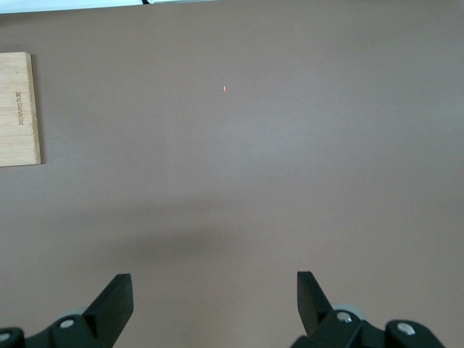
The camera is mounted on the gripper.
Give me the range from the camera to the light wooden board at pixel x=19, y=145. 23.4 inches
